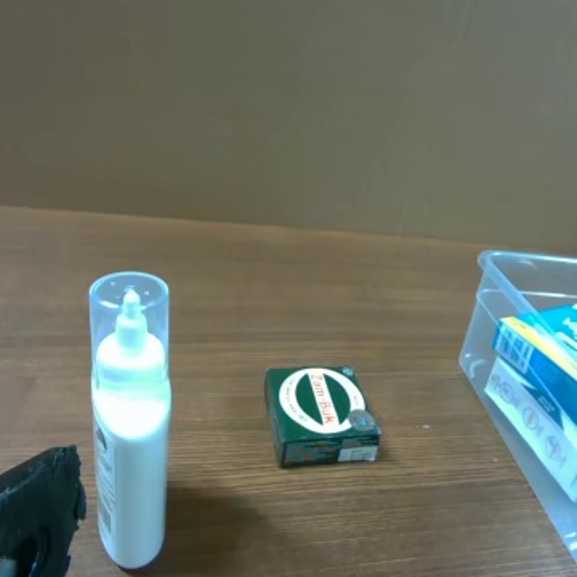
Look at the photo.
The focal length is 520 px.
Swinging the camera left or right would put the bottle near (127, 294) farther from the centre of view. Which is it?
a) right
b) left
-> a
Scanning sideways across the image, starting from which edge, right or left, would the bottle near (127, 294) turn up later?
a) right
b) left
-> a
